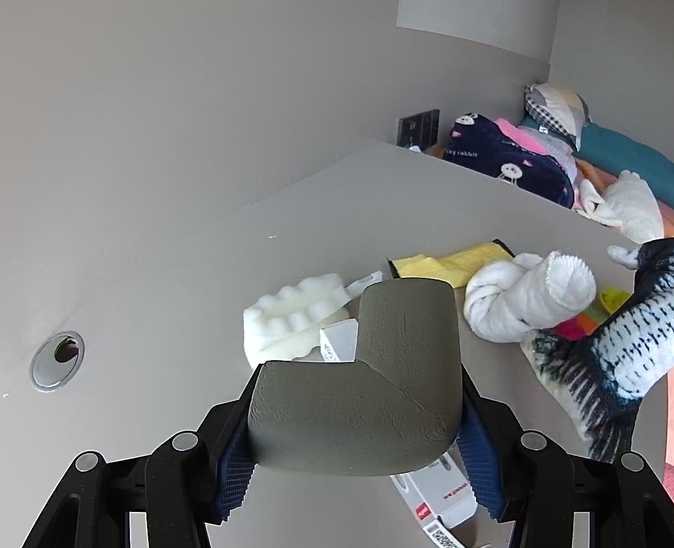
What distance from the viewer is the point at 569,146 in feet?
4.641

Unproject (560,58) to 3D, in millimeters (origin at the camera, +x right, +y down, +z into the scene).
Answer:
(1718, -1753, 1989)

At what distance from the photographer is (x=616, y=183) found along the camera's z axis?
0.962 meters

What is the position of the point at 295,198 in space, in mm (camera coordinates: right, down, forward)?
(-51, -92, 426)

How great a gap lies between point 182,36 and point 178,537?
13.43 inches

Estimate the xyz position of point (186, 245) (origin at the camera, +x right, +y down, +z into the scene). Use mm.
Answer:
(-159, -31, 349)

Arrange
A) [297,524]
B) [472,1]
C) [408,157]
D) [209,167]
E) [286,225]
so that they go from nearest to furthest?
1. [297,524]
2. [209,167]
3. [286,225]
4. [408,157]
5. [472,1]

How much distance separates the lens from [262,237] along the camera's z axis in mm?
362

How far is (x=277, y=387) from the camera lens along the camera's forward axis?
0.297 ft

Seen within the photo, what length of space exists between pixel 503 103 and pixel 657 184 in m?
1.079

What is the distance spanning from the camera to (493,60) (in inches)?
35.68

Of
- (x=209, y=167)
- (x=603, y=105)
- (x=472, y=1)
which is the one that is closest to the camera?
(x=209, y=167)

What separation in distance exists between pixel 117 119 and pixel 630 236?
1.210m

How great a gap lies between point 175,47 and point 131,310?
0.773 ft

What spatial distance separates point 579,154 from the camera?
1494 mm

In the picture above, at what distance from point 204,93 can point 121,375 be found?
0.260m

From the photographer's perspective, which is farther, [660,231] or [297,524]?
[660,231]

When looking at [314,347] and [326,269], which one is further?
[326,269]

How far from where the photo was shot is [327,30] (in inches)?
14.60

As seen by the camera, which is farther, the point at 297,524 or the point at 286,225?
the point at 286,225

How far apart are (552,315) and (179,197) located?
0.338m

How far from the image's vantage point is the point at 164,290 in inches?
11.73

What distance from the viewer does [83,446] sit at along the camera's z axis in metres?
0.176
